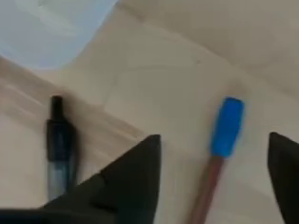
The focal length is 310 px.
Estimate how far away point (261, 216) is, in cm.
15.2
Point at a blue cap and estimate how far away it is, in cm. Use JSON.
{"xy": [228, 127], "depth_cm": 13.5}
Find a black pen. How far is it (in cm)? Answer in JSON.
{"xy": [60, 154], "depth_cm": 13.9}
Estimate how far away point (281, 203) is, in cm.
9.4
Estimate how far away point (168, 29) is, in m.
0.130
